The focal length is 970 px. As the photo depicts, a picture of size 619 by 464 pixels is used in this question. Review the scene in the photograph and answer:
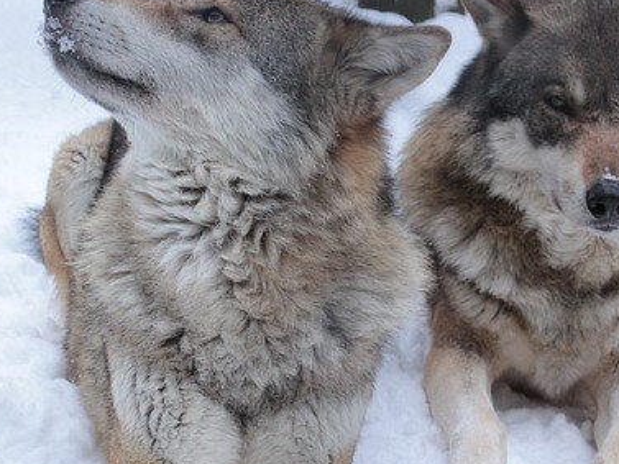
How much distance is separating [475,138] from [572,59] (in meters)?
0.49

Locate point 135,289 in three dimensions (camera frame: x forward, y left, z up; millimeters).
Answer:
(3107, 559, -185)

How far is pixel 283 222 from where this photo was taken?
2962 millimetres

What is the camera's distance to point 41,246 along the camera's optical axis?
15.7 ft

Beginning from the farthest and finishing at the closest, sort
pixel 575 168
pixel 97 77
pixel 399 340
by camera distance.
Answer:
pixel 399 340 → pixel 575 168 → pixel 97 77

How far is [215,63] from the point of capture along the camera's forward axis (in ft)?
10.1

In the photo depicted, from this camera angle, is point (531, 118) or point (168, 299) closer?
point (168, 299)

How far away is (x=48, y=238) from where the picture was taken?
4641 millimetres

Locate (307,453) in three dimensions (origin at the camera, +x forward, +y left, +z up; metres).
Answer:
(3.06, 0.01, -0.70)

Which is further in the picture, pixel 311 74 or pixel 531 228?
pixel 531 228

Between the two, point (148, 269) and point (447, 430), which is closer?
point (148, 269)

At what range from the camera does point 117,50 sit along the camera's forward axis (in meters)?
2.97

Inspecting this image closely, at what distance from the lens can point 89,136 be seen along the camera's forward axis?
4.70 metres

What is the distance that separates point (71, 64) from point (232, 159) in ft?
1.87

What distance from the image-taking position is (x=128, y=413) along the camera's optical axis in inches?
118

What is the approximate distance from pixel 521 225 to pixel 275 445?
1.49 metres

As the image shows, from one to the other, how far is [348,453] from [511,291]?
46.7 inches

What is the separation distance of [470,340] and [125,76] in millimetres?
1946

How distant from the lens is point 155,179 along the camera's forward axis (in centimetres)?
301

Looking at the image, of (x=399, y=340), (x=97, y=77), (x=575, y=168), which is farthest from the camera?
(x=399, y=340)

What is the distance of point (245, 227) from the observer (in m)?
2.94

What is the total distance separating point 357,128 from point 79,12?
0.94 meters

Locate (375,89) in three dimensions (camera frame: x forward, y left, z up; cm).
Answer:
(315, -21, 46)
